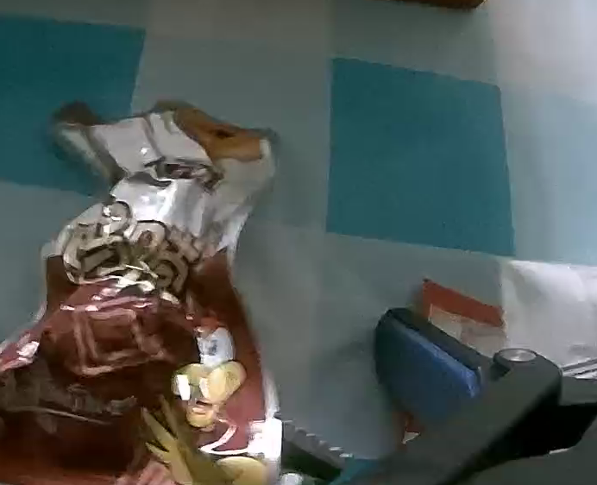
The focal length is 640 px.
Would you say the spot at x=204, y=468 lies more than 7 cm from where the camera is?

yes

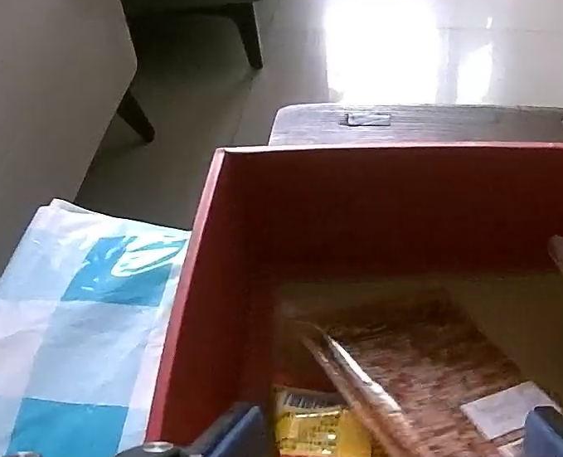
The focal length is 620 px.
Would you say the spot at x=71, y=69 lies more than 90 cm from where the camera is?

no

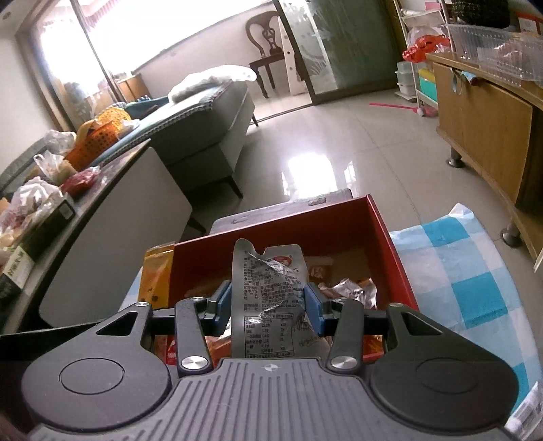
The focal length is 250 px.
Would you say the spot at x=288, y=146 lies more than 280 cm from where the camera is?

no

